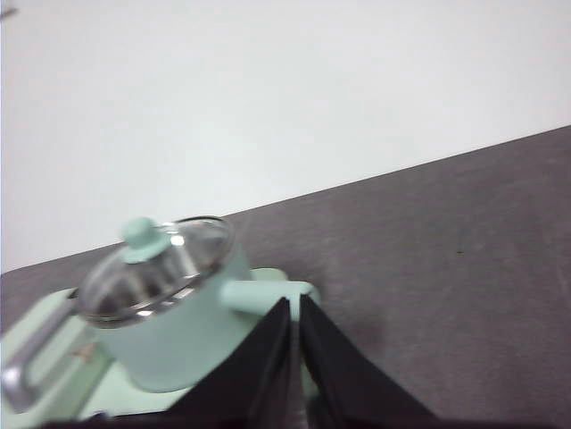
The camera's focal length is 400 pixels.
Does the camera see the surface at (x=345, y=282) from a shorter distance than the point near (x=174, y=332)? Yes or no?
no
What is the depth separation between the surface at (x=107, y=405) and the surface at (x=260, y=202), the farther of the two? I need it in centimetres. A rough figure will do. Digits only.
45
How far apart are the surface at (x=107, y=405) and the surface at (x=211, y=266) in real space, point to point? I need it in centimetres. A rough figure will do. Digits only.
16
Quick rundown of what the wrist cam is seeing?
A pale mint-green pot with a handle and a clear lid is at the left, next to some other pale green and metallic items. The rest of the surface is dark grey and mostly empty, with a plain white background behind it. Dark gripper fingers show at the bottom edge.
Between the surface at (x=415, y=349) and the surface at (x=463, y=277), what's closest to the camera?
surface at (x=415, y=349)
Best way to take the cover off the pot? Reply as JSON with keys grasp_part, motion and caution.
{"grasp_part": "round knob on top", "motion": "lift straight up before moving sideways", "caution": "keep it level and don't knock the glass"}
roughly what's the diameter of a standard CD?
About 12 cm
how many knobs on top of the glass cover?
There's one knob.
